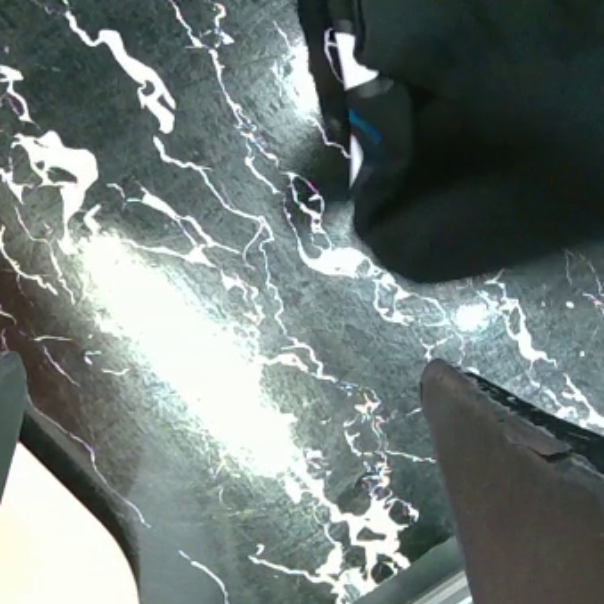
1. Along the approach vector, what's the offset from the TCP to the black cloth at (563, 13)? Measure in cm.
The black cloth at (563, 13): 21.2 cm.
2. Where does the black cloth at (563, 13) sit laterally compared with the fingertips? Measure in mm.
149 mm right, more or less.
